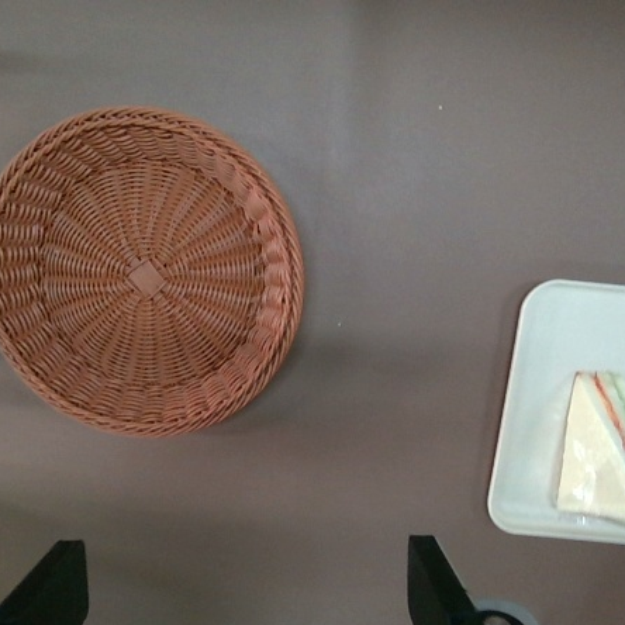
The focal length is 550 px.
Image up/down needed from the gripper axis for the reddish-brown wicker basket at <141, 254> - up
approach-axis distance from the fingertips to the reddish-brown wicker basket at <141, 254> - 38.1 cm
sideways move to the reddish-brown wicker basket at <141, 254> - left: 12.3 cm
